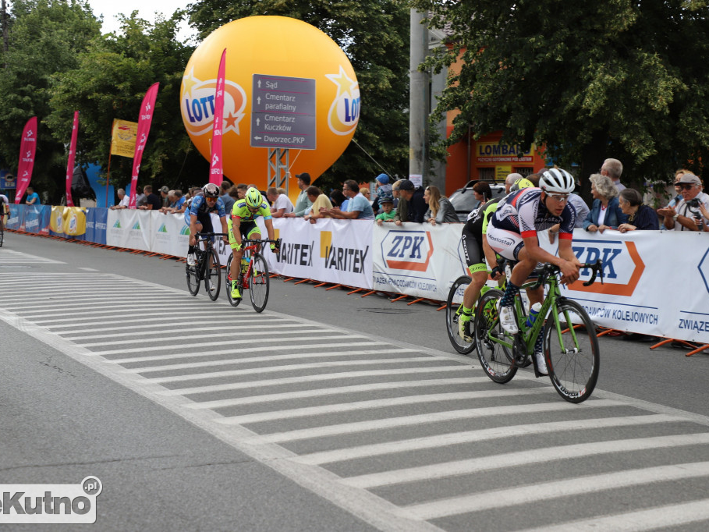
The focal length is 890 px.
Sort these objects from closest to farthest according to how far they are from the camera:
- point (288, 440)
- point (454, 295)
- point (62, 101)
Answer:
point (288, 440), point (454, 295), point (62, 101)

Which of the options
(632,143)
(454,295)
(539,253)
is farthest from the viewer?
(632,143)

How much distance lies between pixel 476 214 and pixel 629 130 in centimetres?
1145

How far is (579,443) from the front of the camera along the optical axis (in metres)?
5.58

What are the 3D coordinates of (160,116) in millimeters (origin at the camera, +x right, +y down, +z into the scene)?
(-7739, -5954, 35537)

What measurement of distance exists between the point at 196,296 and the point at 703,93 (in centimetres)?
1259

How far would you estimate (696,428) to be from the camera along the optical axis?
612cm

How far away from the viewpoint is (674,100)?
20212 millimetres

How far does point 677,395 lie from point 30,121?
3693 centimetres

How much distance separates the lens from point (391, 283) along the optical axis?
583 inches

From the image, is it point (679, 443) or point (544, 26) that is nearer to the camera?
point (679, 443)

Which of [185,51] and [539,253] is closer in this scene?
[539,253]

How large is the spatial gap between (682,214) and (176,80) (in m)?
28.9

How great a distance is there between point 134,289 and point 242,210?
10.5 feet

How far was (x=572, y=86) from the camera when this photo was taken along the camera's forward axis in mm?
20094

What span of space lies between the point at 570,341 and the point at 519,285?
2.51ft

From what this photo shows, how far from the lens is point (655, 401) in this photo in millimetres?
7079

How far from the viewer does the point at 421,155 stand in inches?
785

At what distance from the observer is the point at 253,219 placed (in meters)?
13.2

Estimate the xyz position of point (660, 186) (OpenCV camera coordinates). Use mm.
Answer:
(8045, -2104, 23247)

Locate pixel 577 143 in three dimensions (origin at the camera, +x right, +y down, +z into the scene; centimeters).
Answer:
(535, -295, 2121)

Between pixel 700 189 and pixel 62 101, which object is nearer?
pixel 700 189

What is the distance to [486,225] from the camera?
323 inches
